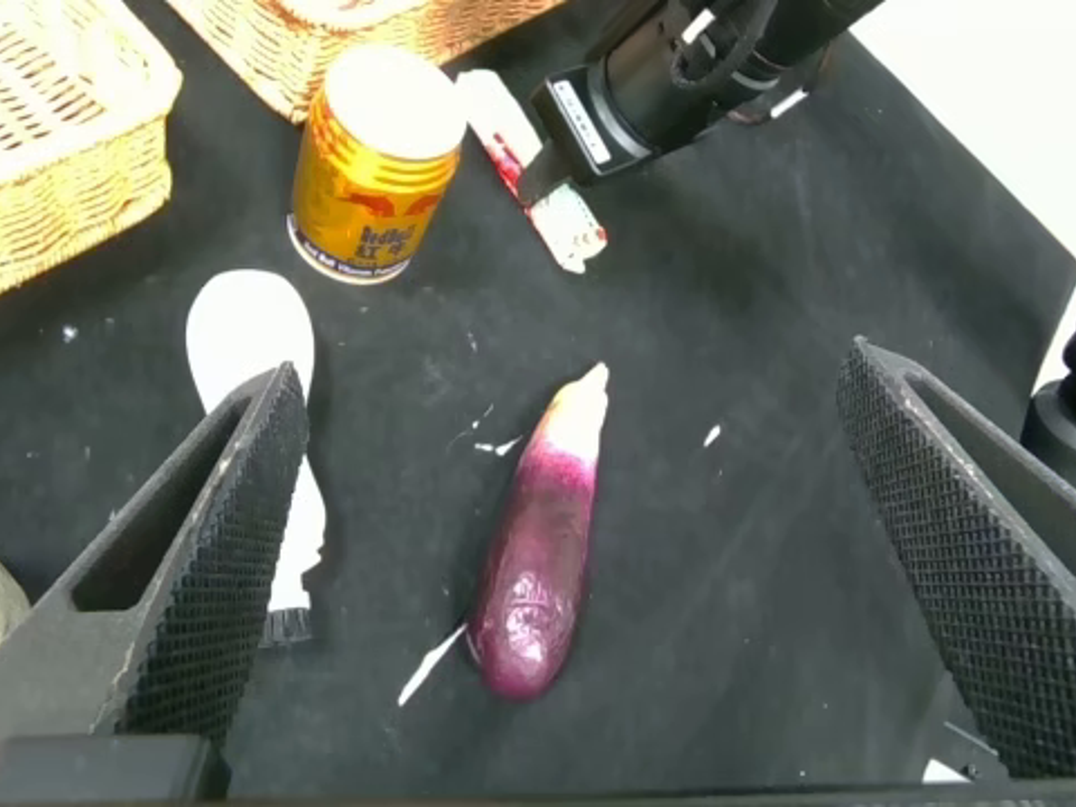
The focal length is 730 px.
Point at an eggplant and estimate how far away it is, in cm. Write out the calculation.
Location: (545, 550)
Edge pixels: (505, 517), (587, 540)
Span in pixels = √((587 - 505)² + (540 - 517)²) = 85 px
Actual span ≈ 3.5 cm
Depth = focal length · actual span / span in pixels = 730 · 3.5 / 85 = 30.1 cm
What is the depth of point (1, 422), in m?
0.27
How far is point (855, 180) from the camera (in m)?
0.57
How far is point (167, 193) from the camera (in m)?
0.33
